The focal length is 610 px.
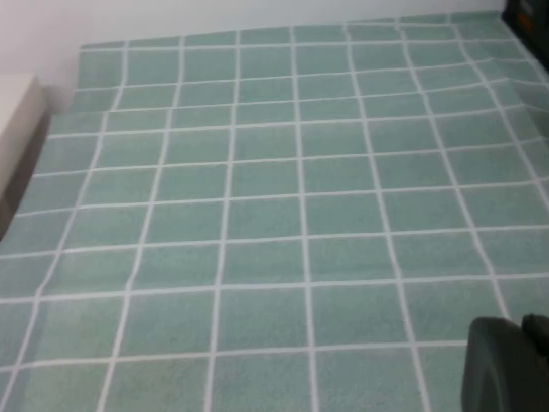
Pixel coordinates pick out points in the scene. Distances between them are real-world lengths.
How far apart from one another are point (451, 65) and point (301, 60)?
12.9 centimetres

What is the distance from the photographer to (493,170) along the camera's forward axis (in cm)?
40.8

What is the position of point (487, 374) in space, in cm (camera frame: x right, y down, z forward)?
(3.5, 2.8, 10.2)

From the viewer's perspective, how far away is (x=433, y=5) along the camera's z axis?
0.60m

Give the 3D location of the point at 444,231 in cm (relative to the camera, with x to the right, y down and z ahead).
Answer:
(10.2, 1.5, 36.8)

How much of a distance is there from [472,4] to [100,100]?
14.32 inches

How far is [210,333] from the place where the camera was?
32.3cm

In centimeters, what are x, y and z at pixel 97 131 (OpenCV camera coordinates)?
(-13.8, -5.8, 48.2)

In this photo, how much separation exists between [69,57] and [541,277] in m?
0.47

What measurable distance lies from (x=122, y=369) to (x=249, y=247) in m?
0.10

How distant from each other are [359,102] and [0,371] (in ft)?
1.04

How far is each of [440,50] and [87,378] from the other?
407 millimetres

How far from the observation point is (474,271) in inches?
13.44

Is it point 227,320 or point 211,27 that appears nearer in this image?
point 227,320

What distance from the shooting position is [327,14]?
59.2cm

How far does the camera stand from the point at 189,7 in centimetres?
57.5

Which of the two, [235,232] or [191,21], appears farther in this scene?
[191,21]

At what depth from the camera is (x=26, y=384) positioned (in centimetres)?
30.8

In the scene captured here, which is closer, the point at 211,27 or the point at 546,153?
the point at 546,153

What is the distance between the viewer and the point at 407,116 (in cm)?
47.0

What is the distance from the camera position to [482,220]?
372 millimetres
